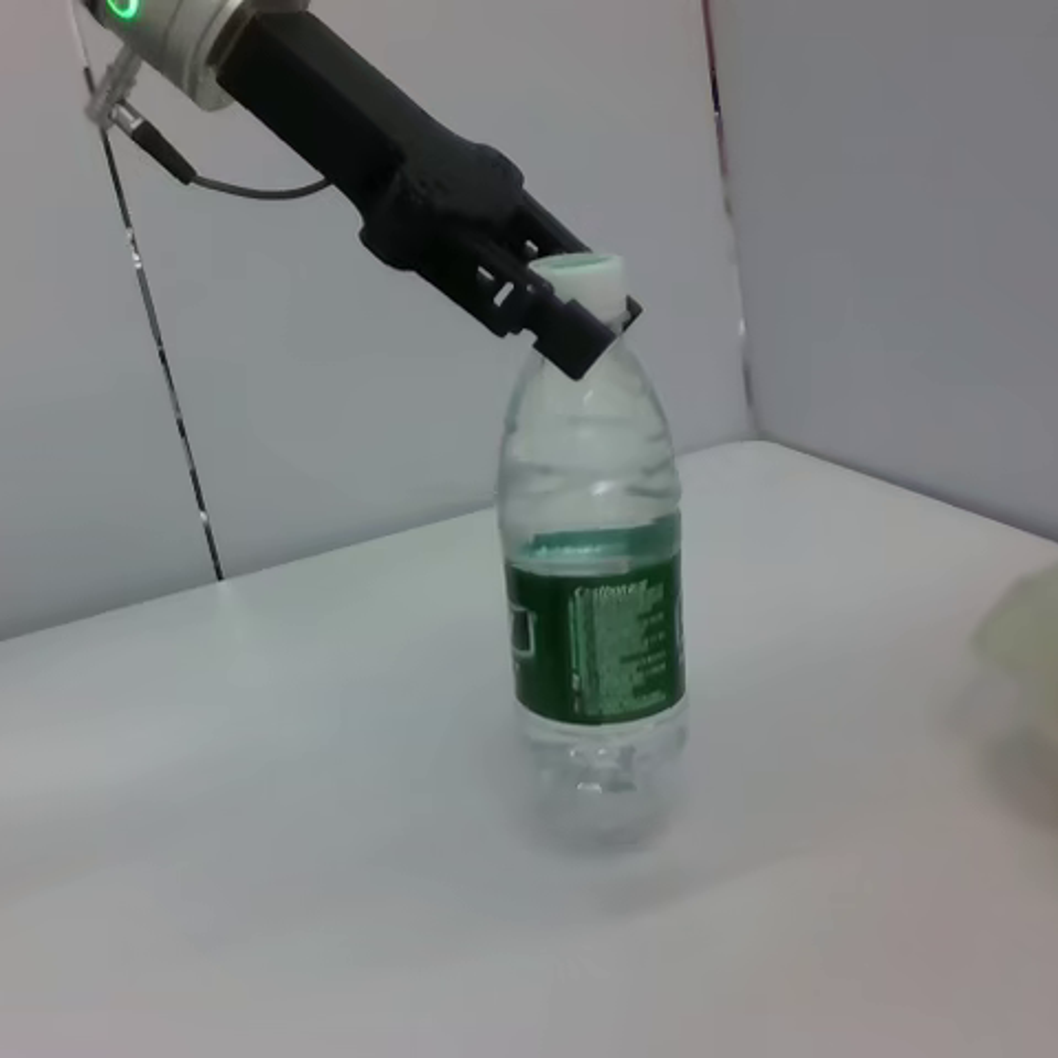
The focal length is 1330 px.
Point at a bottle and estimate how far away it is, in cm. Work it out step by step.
Pixel: (591, 490)
Edge pixels: (510, 593), (680, 588)
Size in pixels = sqrt((680 - 510)^2 + (593 - 588)^2) = 170 px
True size ≈ 5.8 cm
Distance from the camera = focal length * true size / size in pixels = 1330 * 5.8 / 170 = 45.4 cm
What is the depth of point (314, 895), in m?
0.517
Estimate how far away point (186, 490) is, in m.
0.872
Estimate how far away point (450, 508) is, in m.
0.932
